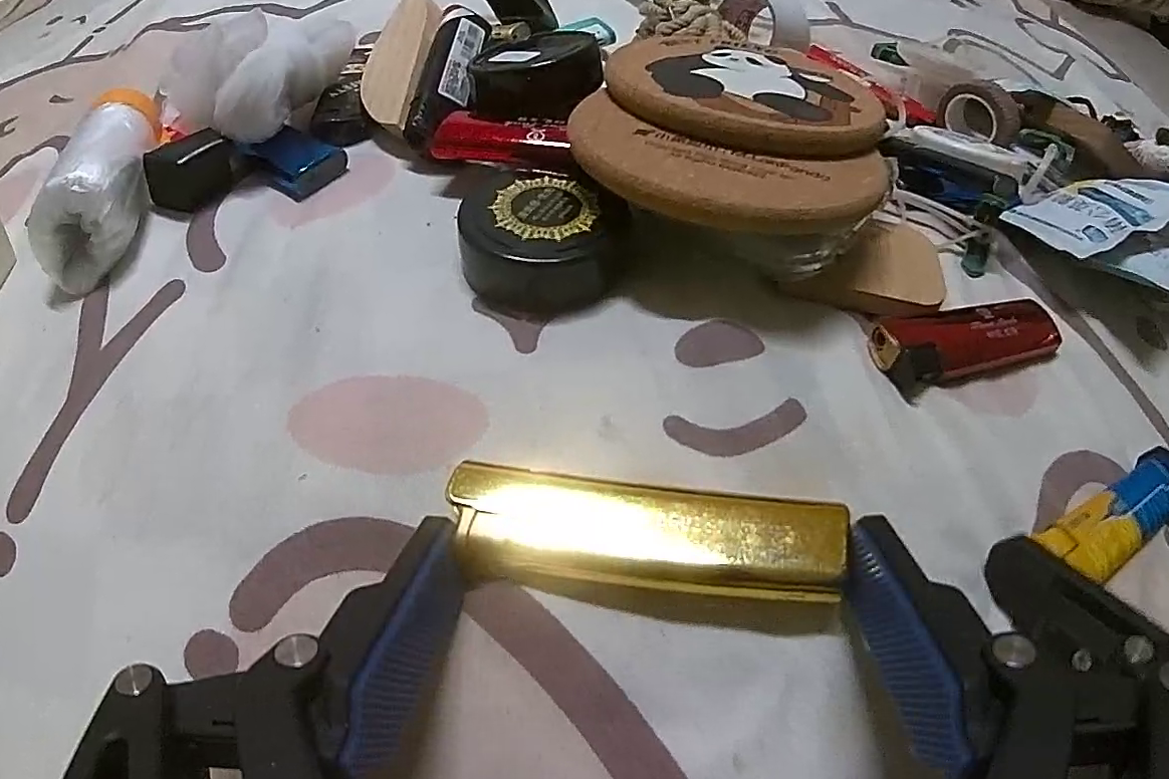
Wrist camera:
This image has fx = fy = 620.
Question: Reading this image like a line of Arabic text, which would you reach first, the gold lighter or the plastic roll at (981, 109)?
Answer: The plastic roll.

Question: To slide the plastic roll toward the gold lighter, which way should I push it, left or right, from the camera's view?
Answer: Left.

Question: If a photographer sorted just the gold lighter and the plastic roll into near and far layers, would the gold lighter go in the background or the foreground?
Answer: The foreground.

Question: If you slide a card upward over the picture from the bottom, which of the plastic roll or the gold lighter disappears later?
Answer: The plastic roll.

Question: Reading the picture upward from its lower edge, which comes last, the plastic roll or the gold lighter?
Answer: The plastic roll.

